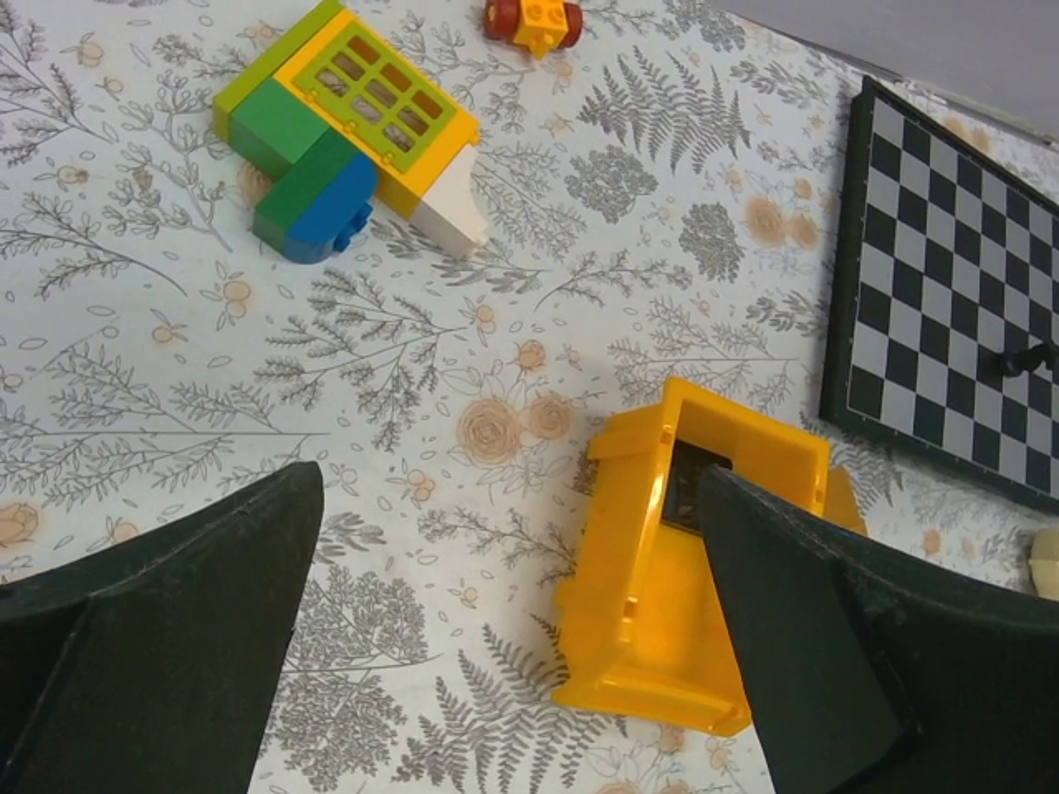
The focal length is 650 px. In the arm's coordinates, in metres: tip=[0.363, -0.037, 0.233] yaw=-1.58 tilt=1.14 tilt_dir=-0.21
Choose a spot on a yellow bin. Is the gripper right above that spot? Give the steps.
Yellow bin: at (674, 629)
Spot straight below the gripper: (344, 516)
Error right in the image ~ 0.209 m
Error up in the image ~ -0.065 m
Image right, in the arm's axes = (cos(yaw), sin(yaw)) = (cos(-1.58), sin(-1.58)) = (-0.009, -1.000)
Image up, in the arm's axes = (-sin(yaw), cos(yaw)) = (1.000, -0.009)
Move = error right * image right + error up * image up = 0.209 * (-0.009, -1.000) + (-0.065) * (1.000, -0.009) = (-0.067, -0.208) m
New position = tip + move = (0.363, -0.037) + (-0.067, -0.208) = (0.296, -0.245) m
Distance to move = sqrt((-0.067)**2 + (-0.208)**2) = 0.219 m
Lined up (within 0.02 m)? 0.219 >= 0.02, so no
